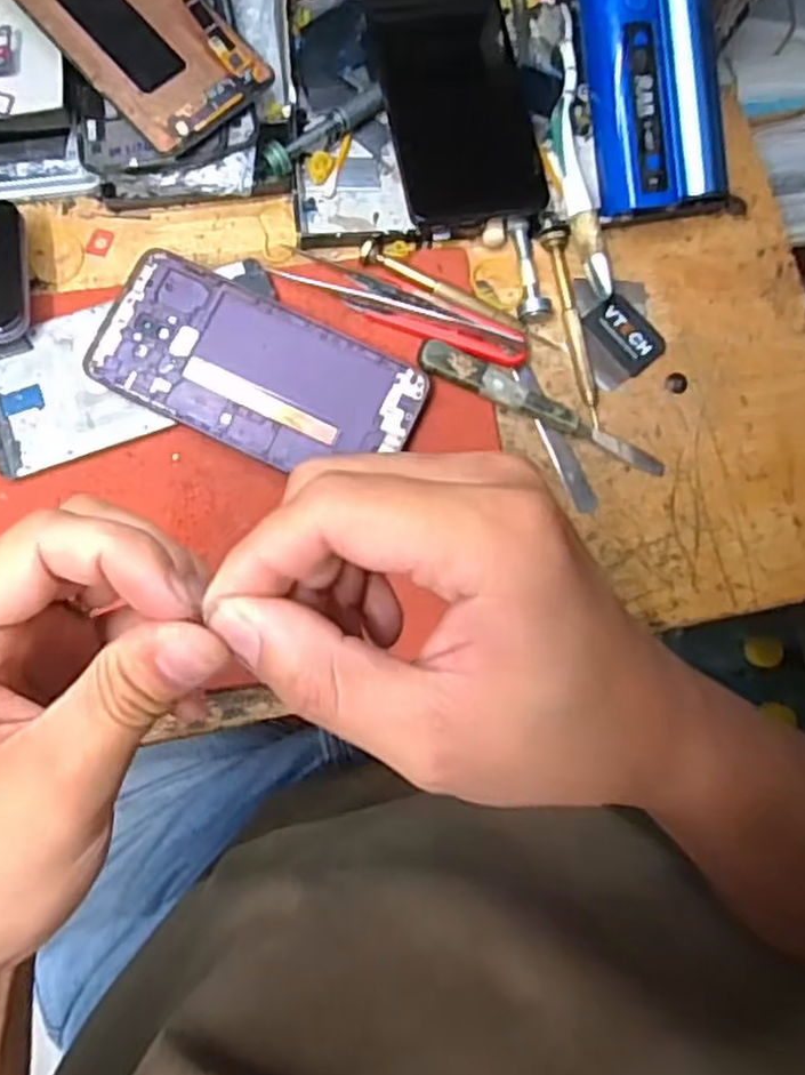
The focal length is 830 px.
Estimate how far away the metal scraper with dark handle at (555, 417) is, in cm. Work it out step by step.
Opposite edges: (419, 352), (662, 464)
True size ≈ 13.5 cm
Apparent size = √((662 − 419)² + (464 − 352)²) = 268 px
Depth = focal length × true size ÷ apparent size = 830 × 13.5 ÷ 268 = 41.8 cm
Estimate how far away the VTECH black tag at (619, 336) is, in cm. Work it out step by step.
Opposite edges: (595, 303), (650, 366)
True size ≈ 4.3 cm
Apparent size = √((650 − 595)² + (366 − 303)²) = 84 px
Depth = focal length × true size ÷ apparent size = 830 × 4.3 ÷ 84 = 42.5 cm
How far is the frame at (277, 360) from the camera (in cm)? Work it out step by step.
Opposite edges: (111, 308), (405, 447)
True size ≈ 16.2 cm
Apparent size = √((405 − 111)² + (447 − 308)²) = 325 px
Depth = focal length × true size ÷ apparent size = 830 × 16.2 ÷ 325 = 41.4 cm
